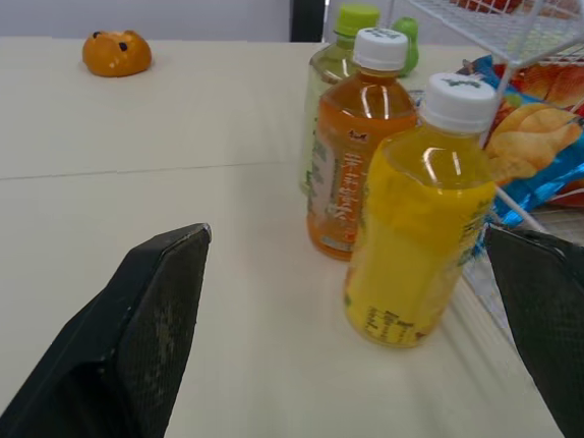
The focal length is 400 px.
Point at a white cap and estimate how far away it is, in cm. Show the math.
Location: (381, 49)
Opposite edges: (355, 45), (406, 53)
Span in the image = √((406 - 355)² + (53 - 45)²) = 52 px
Actual span ≈ 2.9 cm
Distance from the camera = focal length · actual span / span in the image = 400 · 2.9 / 52 = 22.3 cm
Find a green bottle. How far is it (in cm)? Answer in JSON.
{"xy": [331, 64], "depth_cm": 28.4}
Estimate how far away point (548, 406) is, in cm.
7.7
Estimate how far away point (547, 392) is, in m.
0.077
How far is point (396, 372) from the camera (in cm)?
22.8
